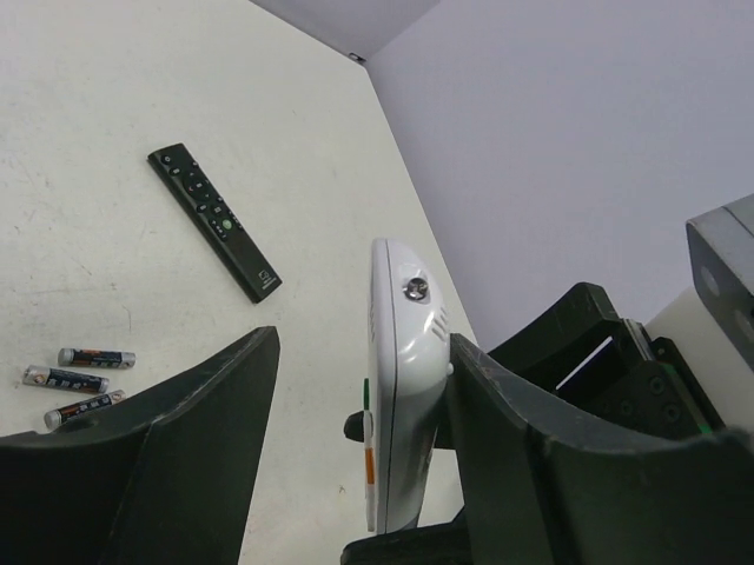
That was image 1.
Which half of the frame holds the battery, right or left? left
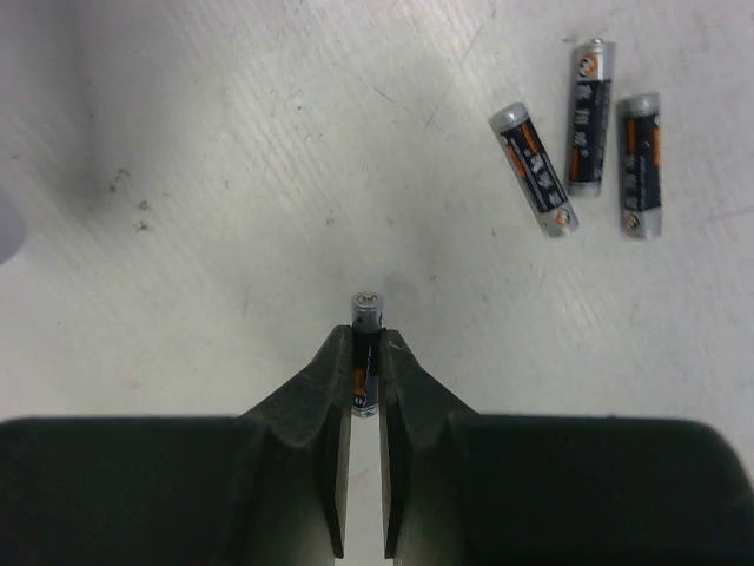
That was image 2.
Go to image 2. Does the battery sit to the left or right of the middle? right
